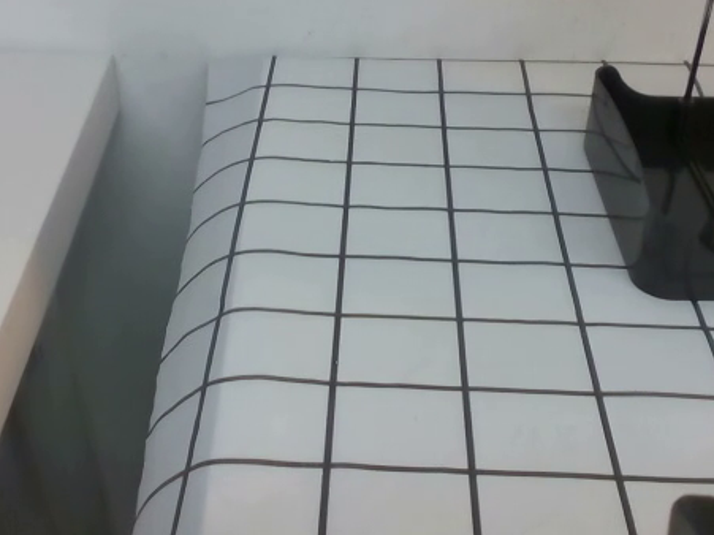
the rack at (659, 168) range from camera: 514 mm.
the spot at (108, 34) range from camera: 590 mm.
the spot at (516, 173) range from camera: 488 mm.
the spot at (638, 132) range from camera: 527 mm.
